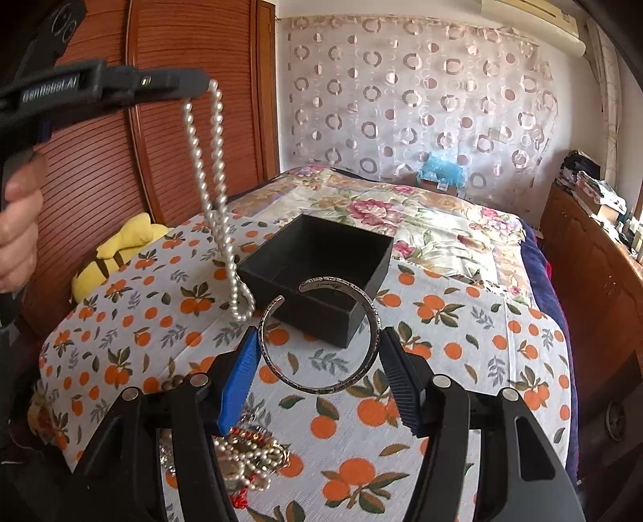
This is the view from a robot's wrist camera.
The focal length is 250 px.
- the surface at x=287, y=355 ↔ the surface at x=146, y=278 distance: 10 inches
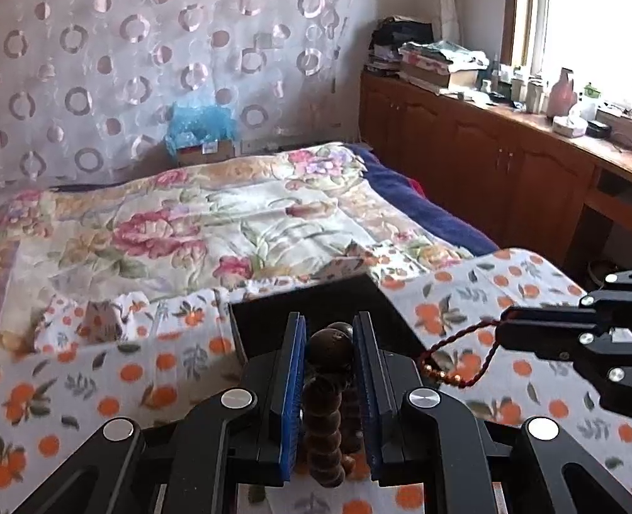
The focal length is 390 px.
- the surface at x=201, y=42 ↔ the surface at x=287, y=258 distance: 56 inches
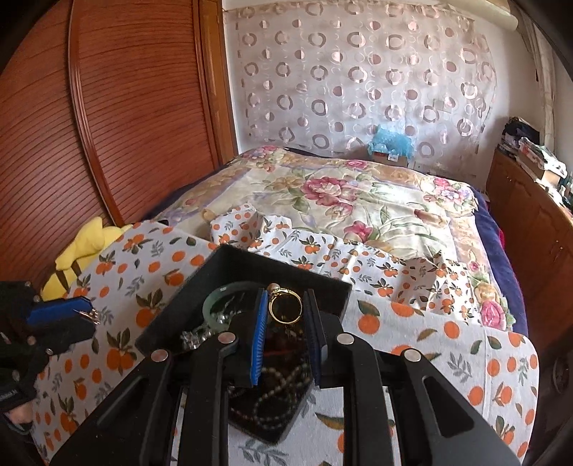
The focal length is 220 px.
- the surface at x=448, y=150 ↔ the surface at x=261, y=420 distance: 80 inches
